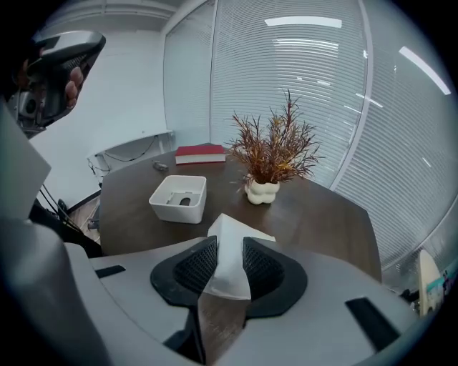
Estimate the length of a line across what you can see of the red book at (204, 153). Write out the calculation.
Actual size ≈ 25.0 cm
Opposite edges: (176, 155), (224, 152)
Apparent size = √((224 − 176)² + (155 − 152)²) = 48 px
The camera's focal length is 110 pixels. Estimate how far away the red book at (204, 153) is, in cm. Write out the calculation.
Distance from the camera = focal length × actual size / apparent size = 110 × 25.0 / 48 = 57.3 cm
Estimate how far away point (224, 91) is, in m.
0.685
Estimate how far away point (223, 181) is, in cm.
42.4
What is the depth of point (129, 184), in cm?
35.8
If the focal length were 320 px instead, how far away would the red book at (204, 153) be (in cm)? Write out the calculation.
Distance from the camera = focal length × actual size / apparent size = 320 × 25.0 / 48 = 166.7 cm
